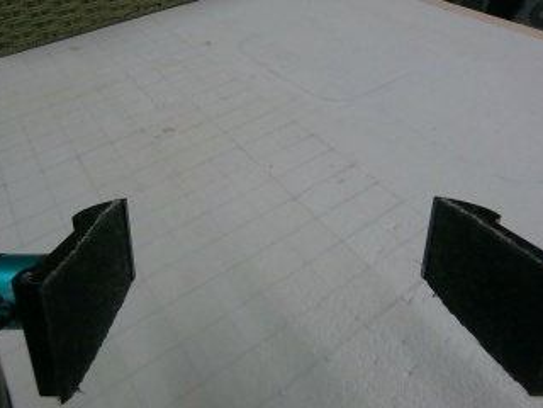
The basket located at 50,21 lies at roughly thirty-five centimetres from the camera.
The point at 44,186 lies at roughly twenty-two centimetres from the camera.
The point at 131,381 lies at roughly fifteen centimetres from the camera.
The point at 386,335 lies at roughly sixteen centimetres from the camera.
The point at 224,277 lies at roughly eighteen centimetres from the camera.
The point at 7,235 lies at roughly nineteen centimetres from the camera.
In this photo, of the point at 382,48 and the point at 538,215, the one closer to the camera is the point at 538,215.
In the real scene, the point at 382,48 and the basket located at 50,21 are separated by thirty-three centimetres, point to point.
